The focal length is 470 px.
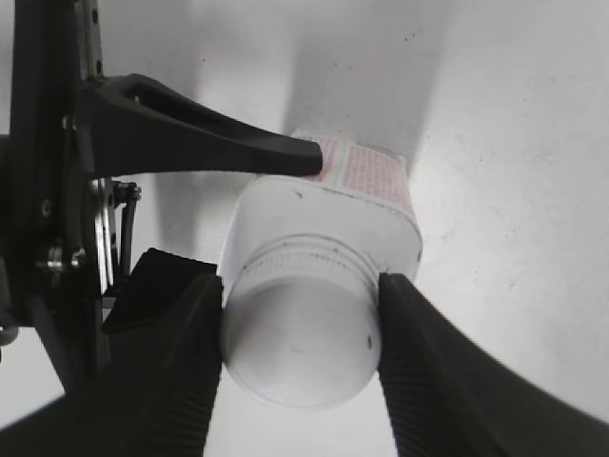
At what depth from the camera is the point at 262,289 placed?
108 mm

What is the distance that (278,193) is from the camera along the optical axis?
13.0cm

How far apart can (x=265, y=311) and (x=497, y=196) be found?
0.148 meters

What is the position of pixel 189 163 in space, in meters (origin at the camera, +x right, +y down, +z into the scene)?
(-0.035, -0.014, 0.140)

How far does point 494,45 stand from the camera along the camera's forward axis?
194mm

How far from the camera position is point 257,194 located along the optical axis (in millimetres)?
133

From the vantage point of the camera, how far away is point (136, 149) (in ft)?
0.439

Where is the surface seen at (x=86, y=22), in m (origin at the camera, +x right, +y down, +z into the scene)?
(-0.065, -0.056, 0.139)

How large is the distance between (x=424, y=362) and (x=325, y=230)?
49 mm

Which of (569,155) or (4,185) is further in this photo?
(569,155)

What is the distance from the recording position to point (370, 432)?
281 millimetres

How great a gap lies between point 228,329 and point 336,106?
0.434 feet

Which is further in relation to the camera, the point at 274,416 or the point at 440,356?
the point at 274,416

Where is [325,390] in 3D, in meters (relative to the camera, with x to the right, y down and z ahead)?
(0.005, 0.043, 0.112)

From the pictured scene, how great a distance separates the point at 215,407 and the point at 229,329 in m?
0.212

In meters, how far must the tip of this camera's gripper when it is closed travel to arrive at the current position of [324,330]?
0.014

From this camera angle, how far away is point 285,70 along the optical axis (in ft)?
0.700

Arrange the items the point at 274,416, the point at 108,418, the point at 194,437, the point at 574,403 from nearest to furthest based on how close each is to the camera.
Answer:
the point at 108,418, the point at 194,437, the point at 574,403, the point at 274,416

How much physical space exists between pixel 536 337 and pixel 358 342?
0.171 m

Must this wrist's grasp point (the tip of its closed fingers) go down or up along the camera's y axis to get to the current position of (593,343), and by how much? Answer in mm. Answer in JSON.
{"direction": "down", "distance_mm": 40}

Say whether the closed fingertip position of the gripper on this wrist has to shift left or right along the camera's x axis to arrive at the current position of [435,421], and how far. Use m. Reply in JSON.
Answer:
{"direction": "right", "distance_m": 0.022}

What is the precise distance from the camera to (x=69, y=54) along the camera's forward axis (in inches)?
5.35

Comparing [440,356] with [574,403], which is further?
[574,403]

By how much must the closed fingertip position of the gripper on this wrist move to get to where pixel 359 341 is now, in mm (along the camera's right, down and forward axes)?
(13, 5, -13)

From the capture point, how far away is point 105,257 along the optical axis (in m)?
0.168

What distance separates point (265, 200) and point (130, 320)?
0.067 metres

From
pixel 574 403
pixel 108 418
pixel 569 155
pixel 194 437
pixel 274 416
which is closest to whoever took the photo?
pixel 108 418
